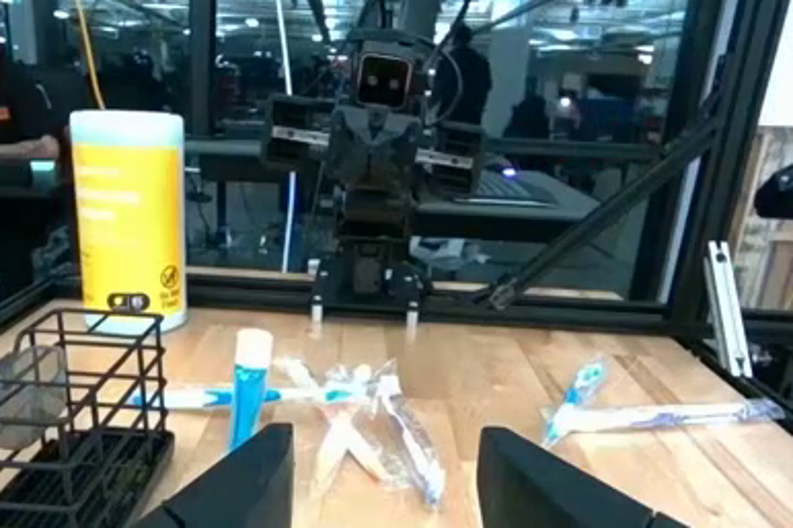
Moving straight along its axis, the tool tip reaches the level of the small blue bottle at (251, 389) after 0.305 m.
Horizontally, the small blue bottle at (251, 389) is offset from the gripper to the left.
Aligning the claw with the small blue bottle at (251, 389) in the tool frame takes 0.058 m left and 0.127 m down.
